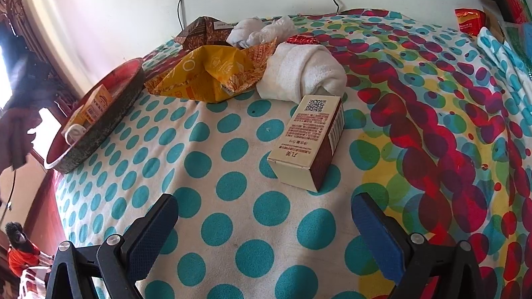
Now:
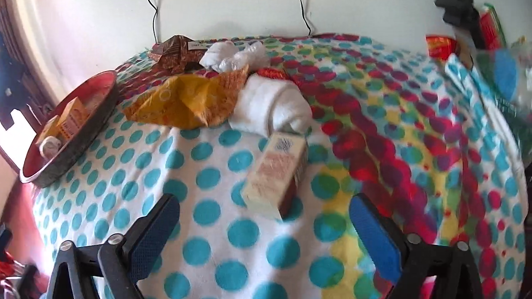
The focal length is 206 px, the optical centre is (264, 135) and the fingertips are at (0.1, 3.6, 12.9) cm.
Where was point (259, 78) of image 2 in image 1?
[288, 44]
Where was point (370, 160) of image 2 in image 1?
[413, 126]
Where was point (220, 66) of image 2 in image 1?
[248, 42]
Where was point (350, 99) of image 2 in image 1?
[386, 67]
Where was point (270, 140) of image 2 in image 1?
[301, 103]
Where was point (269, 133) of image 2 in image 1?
[300, 97]
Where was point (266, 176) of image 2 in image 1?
[297, 139]
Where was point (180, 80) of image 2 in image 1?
[205, 49]
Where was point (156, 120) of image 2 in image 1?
[179, 92]
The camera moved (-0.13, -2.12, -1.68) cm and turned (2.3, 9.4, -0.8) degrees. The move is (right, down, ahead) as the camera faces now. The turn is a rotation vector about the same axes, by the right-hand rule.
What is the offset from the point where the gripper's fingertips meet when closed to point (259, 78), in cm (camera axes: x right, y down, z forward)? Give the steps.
In image 1: (288, 44)
Lens distortion: too large to triangulate
Depth ≈ 20.5 cm
Right of the camera ≈ -0.5 cm
Down from the camera ≈ -5.9 cm
Offset = (right, down, depth) - fingertips = (-0.5, -5.9, 20.5) - (0.1, 3.6, 12.9) = (-0.6, -9.5, 7.6) cm
If I closed now, would that point be between the fingertips? no
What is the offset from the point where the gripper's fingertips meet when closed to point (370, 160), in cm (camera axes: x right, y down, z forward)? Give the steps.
In image 1: (413, 126)
Lens distortion: too large to triangulate
Depth ≈ 15.6 cm
Right of the camera ≈ 8.9 cm
Down from the camera ≈ 2.0 cm
Offset = (right, down, depth) - fingertips = (8.9, 2.0, 15.6) - (0.1, 3.6, 12.9) = (8.8, -1.6, 2.7) cm
If I closed now, would that point be between the fingertips? no
